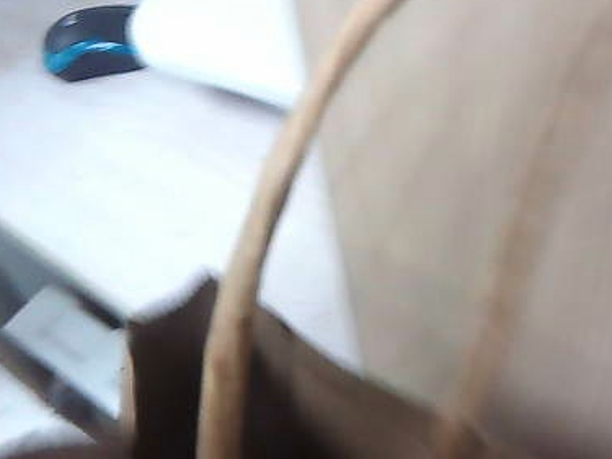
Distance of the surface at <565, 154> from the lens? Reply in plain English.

The surface at <565, 154> lies at roughly 5.5 in from the camera.

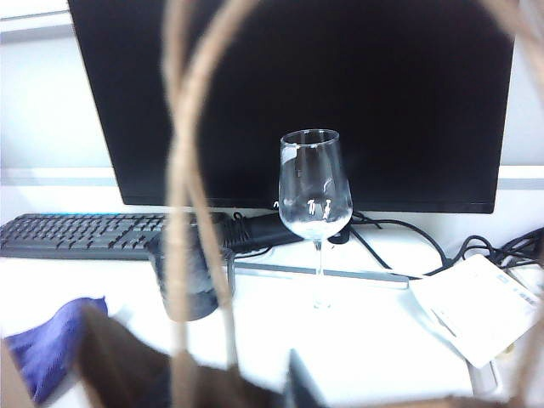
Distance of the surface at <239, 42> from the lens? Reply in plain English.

The surface at <239, 42> lies at roughly 18.3 in from the camera.

